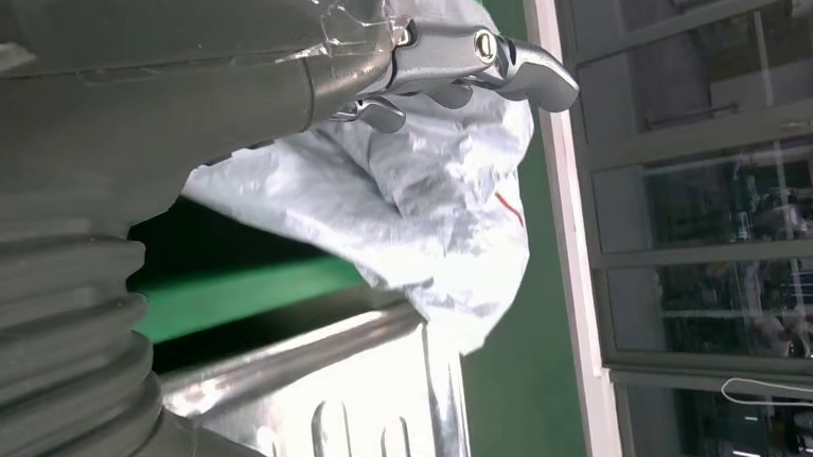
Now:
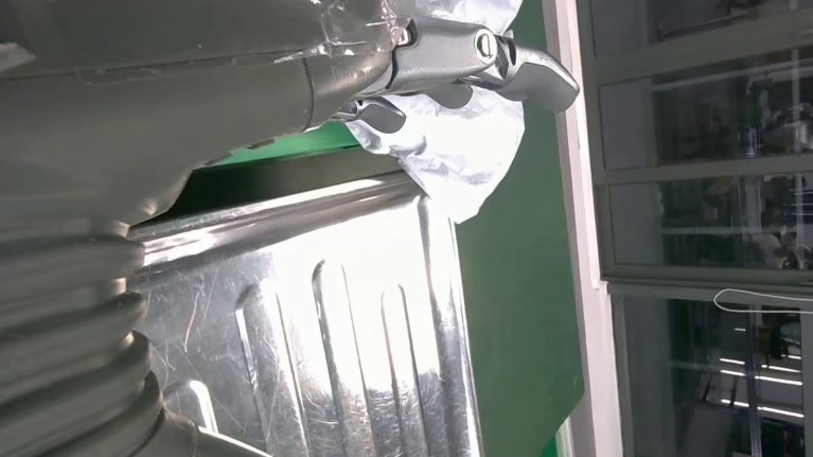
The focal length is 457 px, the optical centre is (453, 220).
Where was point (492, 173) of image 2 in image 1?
[497, 302]
